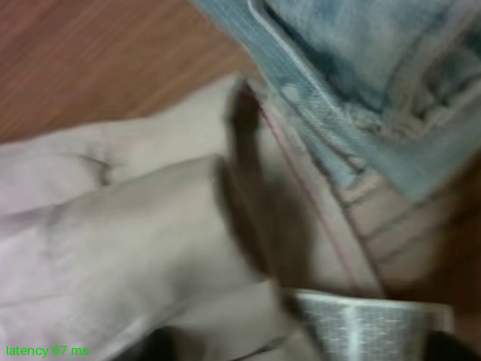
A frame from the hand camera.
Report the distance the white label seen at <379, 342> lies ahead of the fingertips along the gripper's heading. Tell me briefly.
12 mm from the fingertips.
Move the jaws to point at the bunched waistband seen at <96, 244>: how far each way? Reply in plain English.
54 mm left and 19 mm up to line up with the bunched waistband seen at <96, 244>.
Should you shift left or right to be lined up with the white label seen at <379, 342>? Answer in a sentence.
That's right.
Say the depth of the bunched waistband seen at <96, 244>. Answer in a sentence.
The depth is 105 mm.
